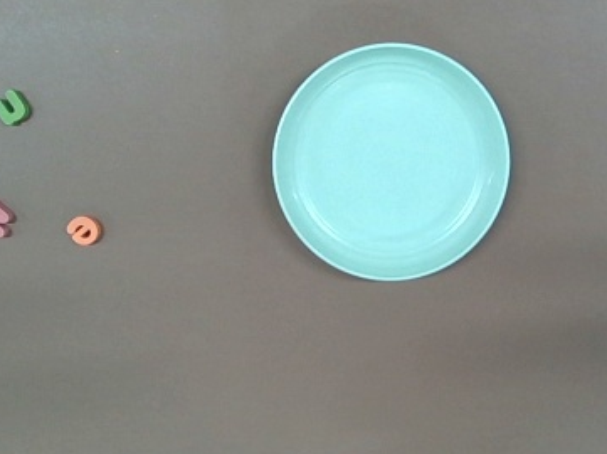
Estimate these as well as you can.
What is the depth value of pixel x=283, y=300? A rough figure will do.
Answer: 60 cm
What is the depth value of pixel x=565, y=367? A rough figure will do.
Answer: 58 cm
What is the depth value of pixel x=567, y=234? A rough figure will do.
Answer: 56 cm
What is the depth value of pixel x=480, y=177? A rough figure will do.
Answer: 55 cm
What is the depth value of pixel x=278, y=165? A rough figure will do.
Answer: 55 cm
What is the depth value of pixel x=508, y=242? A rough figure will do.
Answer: 57 cm
